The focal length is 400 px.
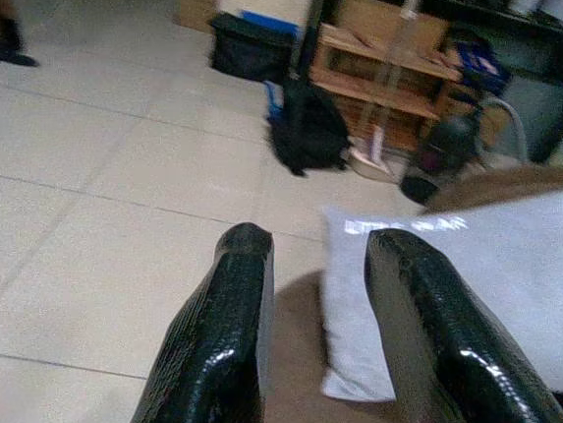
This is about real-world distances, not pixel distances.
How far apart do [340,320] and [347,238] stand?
0.10 metres

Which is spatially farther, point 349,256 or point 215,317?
point 349,256

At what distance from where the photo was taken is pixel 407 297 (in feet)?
0.24

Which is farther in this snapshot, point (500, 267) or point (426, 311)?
point (500, 267)

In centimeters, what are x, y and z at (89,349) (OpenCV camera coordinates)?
(-41.7, 30.1, 88.1)

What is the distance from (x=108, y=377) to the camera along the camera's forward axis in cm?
84.4

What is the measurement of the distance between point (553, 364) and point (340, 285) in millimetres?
232

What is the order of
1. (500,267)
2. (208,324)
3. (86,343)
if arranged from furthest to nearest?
1. (86,343)
2. (500,267)
3. (208,324)

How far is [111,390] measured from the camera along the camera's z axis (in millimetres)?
827

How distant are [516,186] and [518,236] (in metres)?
0.15

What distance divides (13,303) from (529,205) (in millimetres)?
1042

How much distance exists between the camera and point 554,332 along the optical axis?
39.9 cm

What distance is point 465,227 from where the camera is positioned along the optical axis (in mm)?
475

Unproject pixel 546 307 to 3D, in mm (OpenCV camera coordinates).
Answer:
(273, 99, 404)

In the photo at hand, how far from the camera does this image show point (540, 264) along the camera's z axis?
42.0 centimetres

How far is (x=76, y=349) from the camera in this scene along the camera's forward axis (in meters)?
0.88

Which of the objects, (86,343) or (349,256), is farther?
(86,343)

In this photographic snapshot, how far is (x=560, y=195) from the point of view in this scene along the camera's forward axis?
0.48 meters

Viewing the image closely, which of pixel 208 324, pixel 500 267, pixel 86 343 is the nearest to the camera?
pixel 208 324

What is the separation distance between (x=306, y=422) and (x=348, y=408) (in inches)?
2.11

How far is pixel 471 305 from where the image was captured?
0.213 feet

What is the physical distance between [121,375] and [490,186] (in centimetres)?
79.8

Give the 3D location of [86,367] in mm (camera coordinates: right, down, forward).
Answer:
(-409, 328, 852)
